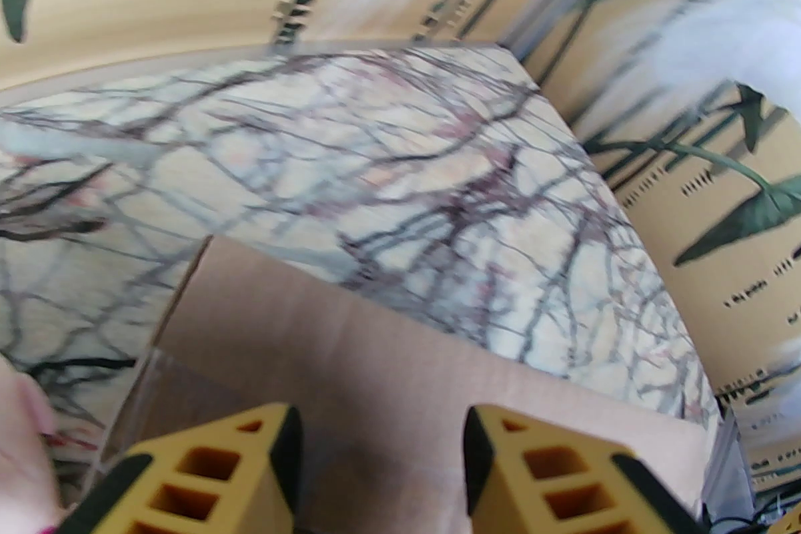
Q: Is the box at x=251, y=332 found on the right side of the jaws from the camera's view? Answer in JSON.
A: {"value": false}
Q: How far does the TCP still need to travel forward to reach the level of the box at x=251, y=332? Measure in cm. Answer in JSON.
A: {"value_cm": 1.5}
